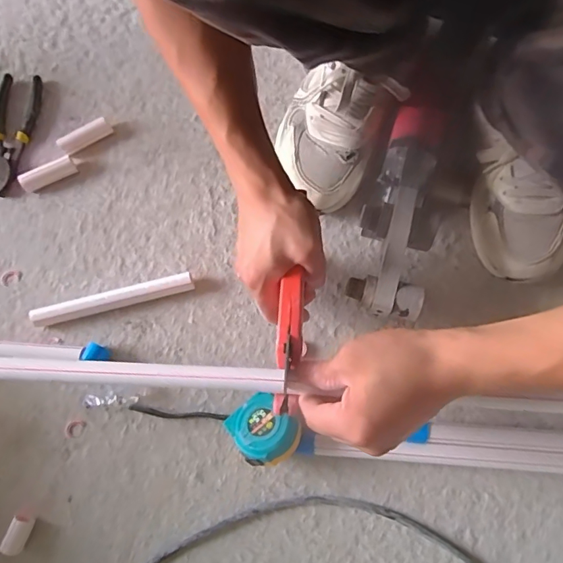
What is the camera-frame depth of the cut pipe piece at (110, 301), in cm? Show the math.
Opposite edges: (29, 320), (193, 279)
Physical size across the line of sight ≈ 18.1 cm
Size in the image = √((193 − 29)² + (320 − 279)²) = 169 px
Focal length ≈ 460 px
Distance = focal length × physical size / size in the image = 460 × 18.1 / 169 = 49.3 cm
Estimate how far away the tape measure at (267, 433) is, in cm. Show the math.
Opposite edges: (241, 405), (287, 458)
Physical size across the line of sight ≈ 7.0 cm
Size in the image = √((287 − 241)² + (458 − 405)²) = 70 px
Distance = focal length × physical size / size in the image = 460 × 7.0 / 70 = 46.0 cm
